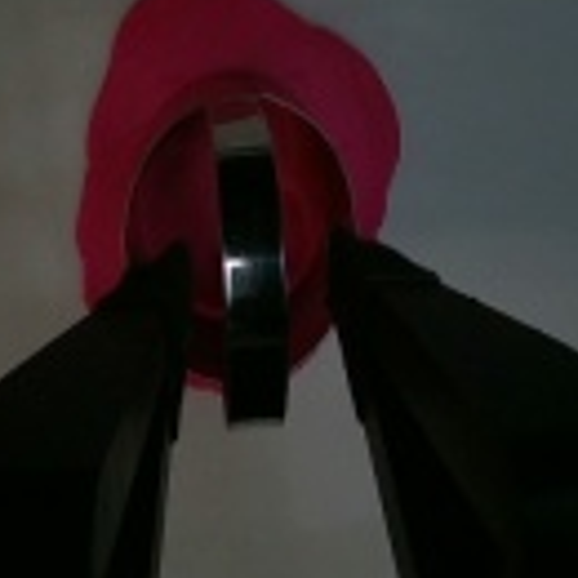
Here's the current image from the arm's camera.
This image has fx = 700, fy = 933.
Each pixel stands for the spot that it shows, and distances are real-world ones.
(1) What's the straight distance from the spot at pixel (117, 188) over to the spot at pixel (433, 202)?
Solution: 90mm
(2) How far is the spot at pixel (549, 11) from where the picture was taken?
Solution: 195mm
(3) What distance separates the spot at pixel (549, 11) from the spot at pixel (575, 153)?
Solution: 34mm
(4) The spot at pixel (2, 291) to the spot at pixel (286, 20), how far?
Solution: 97mm
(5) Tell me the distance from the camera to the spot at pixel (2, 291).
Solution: 189mm
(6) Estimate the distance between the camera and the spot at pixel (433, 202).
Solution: 206mm
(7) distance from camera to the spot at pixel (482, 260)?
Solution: 214mm
